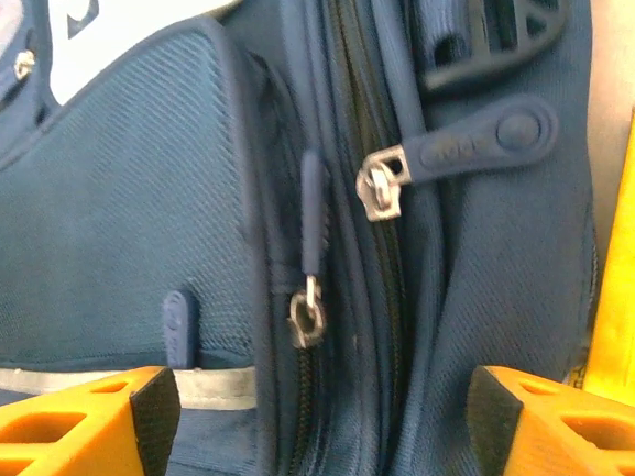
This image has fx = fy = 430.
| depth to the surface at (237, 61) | 110 millimetres |
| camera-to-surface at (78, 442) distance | 63 millimetres |
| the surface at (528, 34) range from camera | 97 millimetres |
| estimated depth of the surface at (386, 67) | 105 millimetres |
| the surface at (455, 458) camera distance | 101 millimetres |
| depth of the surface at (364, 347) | 108 millimetres |
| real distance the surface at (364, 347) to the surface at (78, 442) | 65 millimetres |
